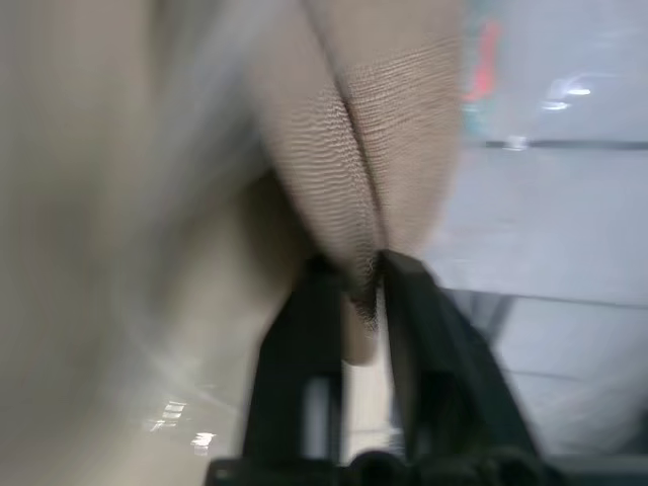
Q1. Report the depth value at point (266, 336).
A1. Looks like 7.3 centimetres.

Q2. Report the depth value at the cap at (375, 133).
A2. Looks like 8.6 centimetres.

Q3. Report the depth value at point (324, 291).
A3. Looks like 7.7 centimetres.

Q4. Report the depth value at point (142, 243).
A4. Looks like 11.1 centimetres.

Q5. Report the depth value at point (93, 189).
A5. Looks like 9.6 centimetres.

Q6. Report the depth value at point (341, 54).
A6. Looks like 8.4 centimetres.

